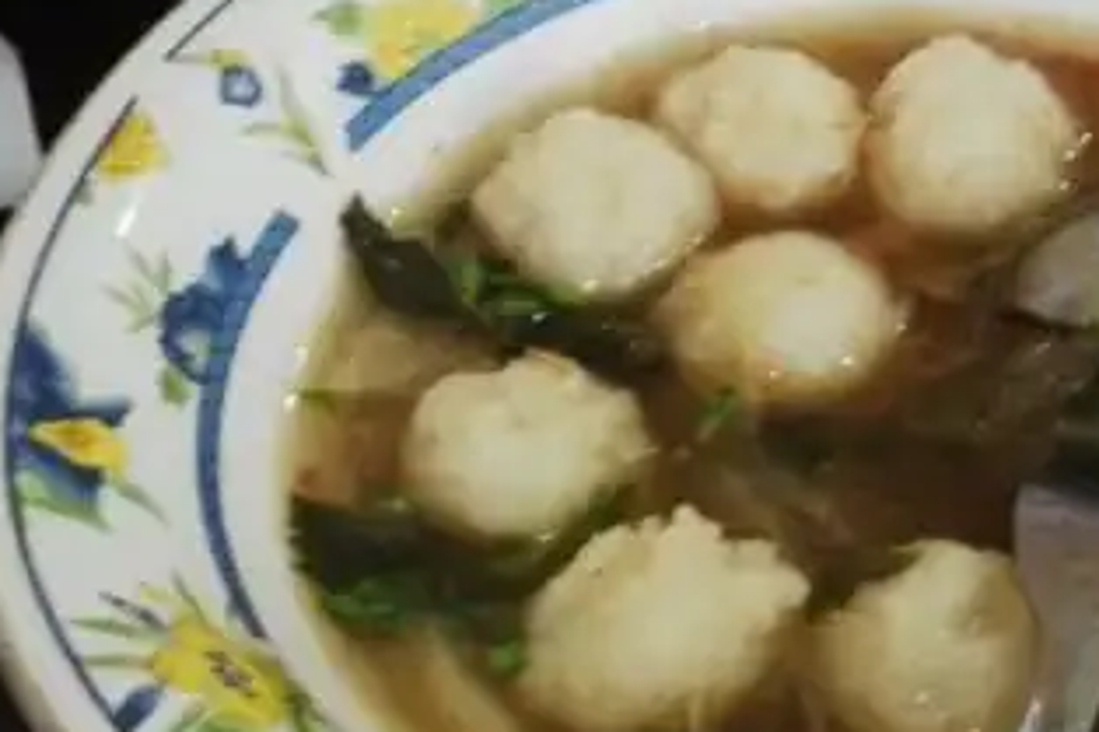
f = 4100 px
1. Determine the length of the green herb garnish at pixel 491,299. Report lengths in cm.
4.1 cm
